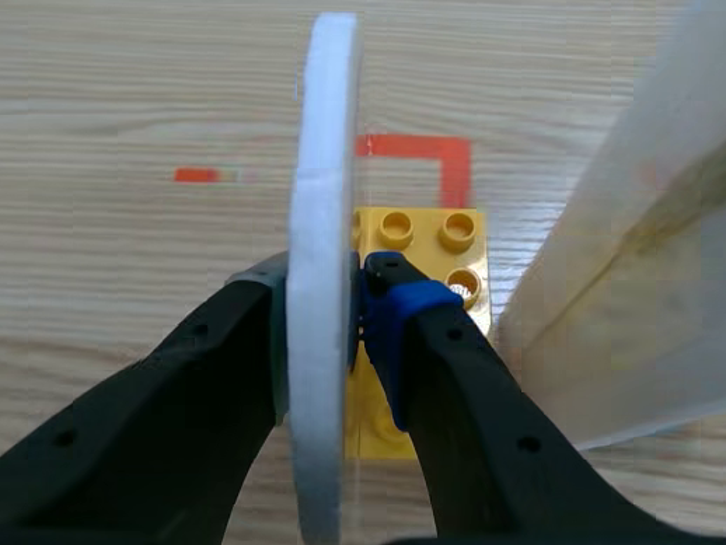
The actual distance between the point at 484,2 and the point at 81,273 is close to 0.20 m.
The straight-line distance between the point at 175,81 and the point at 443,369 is 0.19 m.
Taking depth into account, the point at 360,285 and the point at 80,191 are 0.14 m apart.
